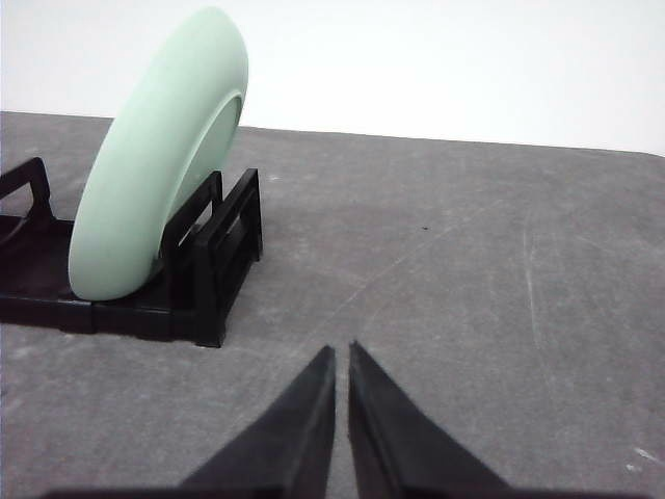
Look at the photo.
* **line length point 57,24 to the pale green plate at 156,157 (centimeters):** 59
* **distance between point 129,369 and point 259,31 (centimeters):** 51
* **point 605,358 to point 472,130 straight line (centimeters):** 45
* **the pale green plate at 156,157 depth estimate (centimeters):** 22
